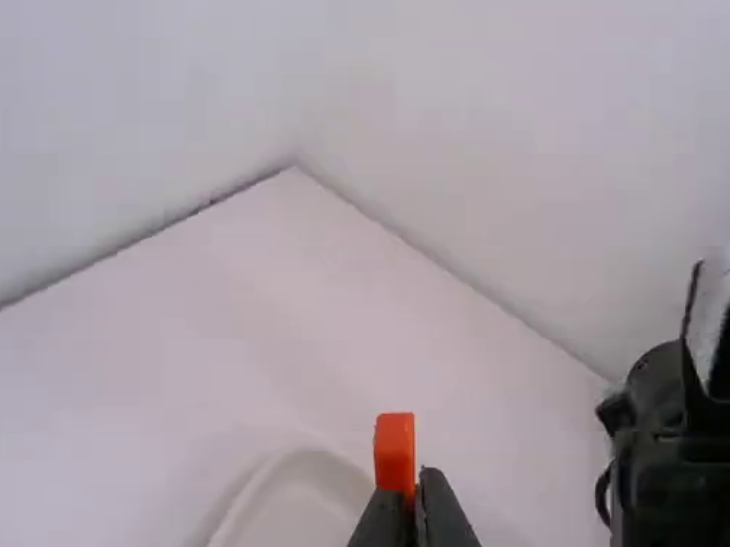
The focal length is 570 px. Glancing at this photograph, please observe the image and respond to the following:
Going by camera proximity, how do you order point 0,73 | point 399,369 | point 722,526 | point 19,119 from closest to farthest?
point 722,526
point 0,73
point 19,119
point 399,369

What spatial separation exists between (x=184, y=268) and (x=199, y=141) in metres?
0.147

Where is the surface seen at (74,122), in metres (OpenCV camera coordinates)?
(-0.231, -0.120, 0.472)

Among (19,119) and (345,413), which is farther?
(345,413)

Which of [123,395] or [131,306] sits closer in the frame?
[123,395]

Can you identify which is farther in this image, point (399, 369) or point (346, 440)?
point (399, 369)

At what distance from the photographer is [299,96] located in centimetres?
85.0

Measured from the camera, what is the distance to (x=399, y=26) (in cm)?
86.3

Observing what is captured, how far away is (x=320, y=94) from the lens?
926 millimetres

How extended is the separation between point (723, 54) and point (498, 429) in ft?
1.951

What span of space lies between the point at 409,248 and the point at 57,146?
61.6 centimetres

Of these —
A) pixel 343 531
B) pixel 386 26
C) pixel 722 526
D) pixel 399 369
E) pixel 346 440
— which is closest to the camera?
pixel 722 526

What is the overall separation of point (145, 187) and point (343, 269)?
0.991ft

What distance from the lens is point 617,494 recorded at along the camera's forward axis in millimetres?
181

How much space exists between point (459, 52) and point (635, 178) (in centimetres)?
32.8

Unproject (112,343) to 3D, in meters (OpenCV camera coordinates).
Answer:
(-0.230, 0.065, 0.531)

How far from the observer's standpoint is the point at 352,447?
0.568 metres

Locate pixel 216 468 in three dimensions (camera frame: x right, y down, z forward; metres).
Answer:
(-0.124, 0.164, 0.479)

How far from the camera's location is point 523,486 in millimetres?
645

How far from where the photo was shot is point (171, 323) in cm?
58.6

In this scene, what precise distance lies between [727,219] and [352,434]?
0.659 meters

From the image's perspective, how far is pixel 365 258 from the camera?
893 millimetres

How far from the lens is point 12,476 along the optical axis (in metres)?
0.401
